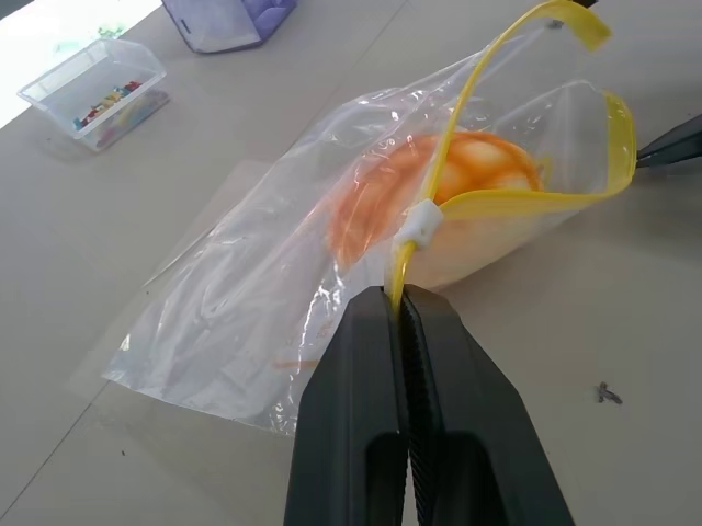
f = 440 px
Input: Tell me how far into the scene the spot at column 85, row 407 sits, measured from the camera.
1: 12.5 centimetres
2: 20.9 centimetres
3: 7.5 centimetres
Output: 2
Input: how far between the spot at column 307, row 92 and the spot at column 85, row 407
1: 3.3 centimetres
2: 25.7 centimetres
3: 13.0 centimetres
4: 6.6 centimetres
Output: 2
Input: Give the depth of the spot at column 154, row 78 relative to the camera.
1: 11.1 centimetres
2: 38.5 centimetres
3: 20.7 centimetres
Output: 2
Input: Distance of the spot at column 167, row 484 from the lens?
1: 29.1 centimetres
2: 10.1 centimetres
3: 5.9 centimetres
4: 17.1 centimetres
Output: 4
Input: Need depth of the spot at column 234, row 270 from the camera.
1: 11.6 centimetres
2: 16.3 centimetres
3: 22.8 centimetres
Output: 3
